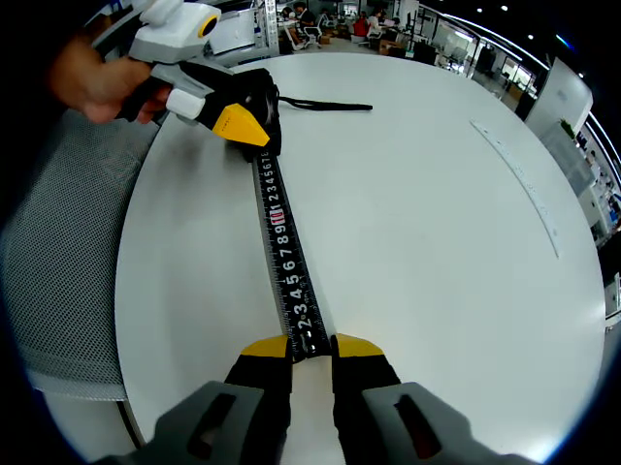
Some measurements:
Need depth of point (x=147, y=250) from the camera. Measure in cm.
15.3 cm
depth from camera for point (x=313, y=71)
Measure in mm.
326 mm
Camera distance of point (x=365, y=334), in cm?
12.5 cm
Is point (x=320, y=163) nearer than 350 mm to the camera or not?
yes
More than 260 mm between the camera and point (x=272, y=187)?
no
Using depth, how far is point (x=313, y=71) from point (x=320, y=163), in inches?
12.3 in
